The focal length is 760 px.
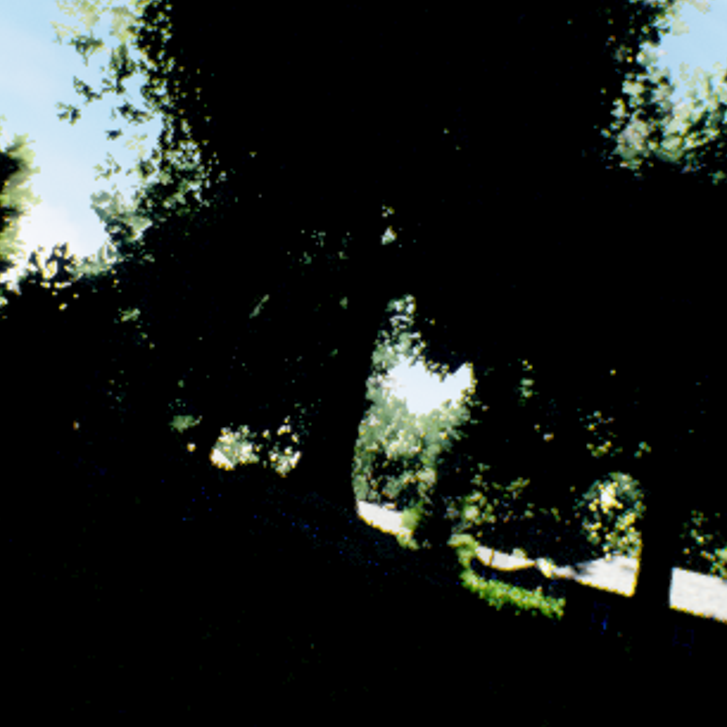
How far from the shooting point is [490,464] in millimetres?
44373

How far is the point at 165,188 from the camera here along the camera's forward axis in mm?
37765

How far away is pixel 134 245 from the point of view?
193ft

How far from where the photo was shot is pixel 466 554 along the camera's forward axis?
82511 mm

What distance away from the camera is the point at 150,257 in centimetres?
5746

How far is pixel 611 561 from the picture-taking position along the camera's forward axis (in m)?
51.8
